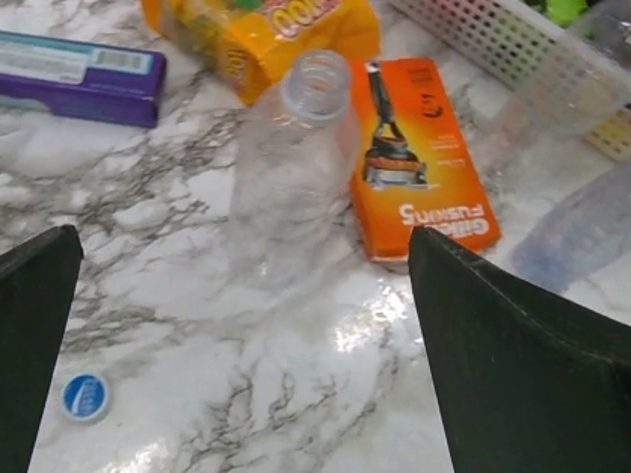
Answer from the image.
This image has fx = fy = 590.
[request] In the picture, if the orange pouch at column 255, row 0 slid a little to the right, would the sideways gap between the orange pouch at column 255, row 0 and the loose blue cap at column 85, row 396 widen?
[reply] yes
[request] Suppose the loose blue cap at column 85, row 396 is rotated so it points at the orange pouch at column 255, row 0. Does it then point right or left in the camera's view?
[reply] right
